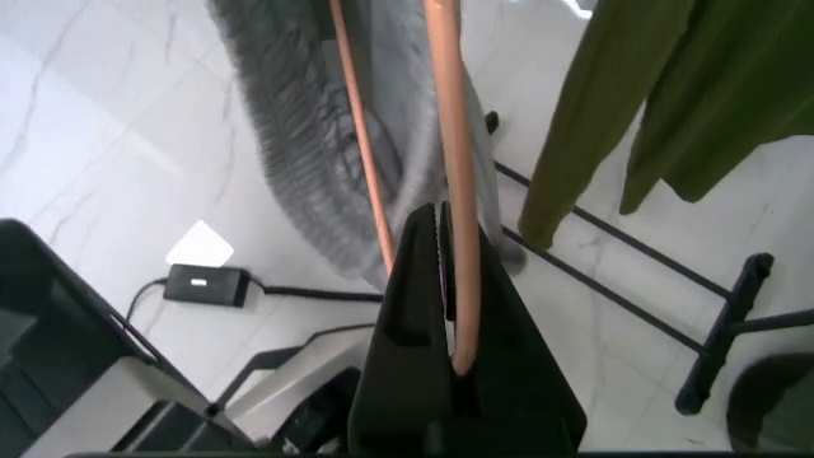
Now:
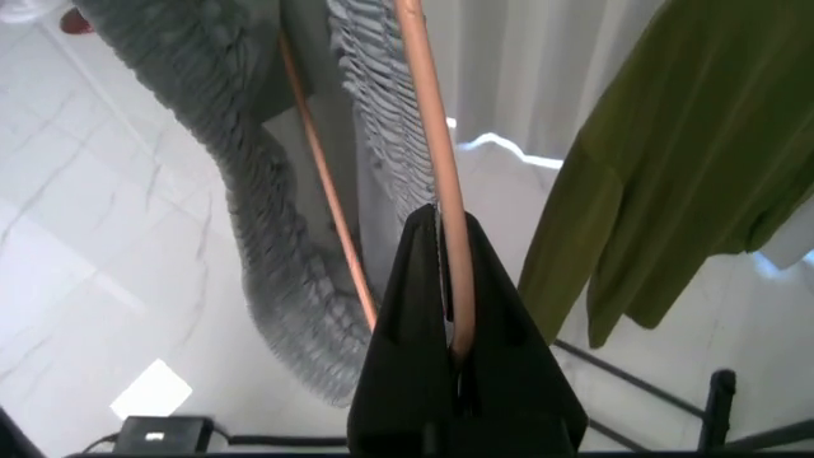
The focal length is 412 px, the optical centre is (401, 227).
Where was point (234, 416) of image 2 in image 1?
[269, 271]
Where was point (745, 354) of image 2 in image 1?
[790, 241]
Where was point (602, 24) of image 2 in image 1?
out of view
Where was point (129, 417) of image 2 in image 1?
[174, 265]
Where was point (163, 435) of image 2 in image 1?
[206, 282]
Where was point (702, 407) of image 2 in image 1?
[729, 288]
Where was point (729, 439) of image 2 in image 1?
[750, 317]
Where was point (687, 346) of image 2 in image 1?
[727, 228]
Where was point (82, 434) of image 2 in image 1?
[137, 278]
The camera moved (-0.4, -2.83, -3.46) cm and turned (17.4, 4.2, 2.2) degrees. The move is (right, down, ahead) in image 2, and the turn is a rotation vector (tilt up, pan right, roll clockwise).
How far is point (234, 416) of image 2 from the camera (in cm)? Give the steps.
Match in image 1: (269, 271)
Lens distortion: small
With the camera's turn undone = (269, 271) rotated by (-17.4, -4.2, -2.2) degrees = (226, 416)
Shift in x = 226 - 234 = -8 px, too small to triangulate
Depth by eye: about 102.0 cm
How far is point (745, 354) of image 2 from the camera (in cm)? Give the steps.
Match in image 1: (790, 241)
Lens distortion: too large to triangulate
Depth by eye: about 98.9 cm
